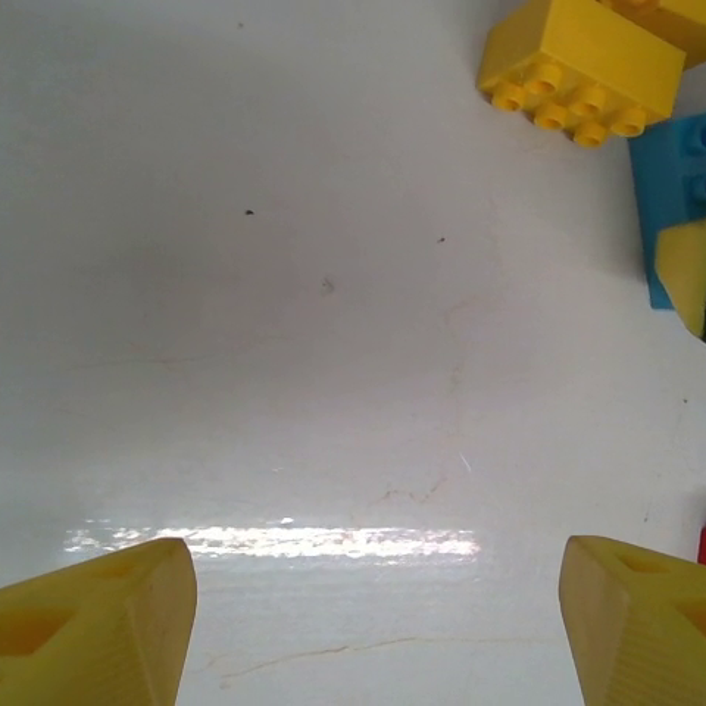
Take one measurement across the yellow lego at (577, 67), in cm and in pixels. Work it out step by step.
Physical span ≈ 5.7 cm
Endpoints: (493, 29), (671, 111)
Apparent span = √((671 − 493)² + (111 − 29)²) = 196 px
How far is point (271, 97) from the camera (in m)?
0.16
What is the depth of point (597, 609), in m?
0.08
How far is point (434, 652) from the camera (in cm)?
19.4
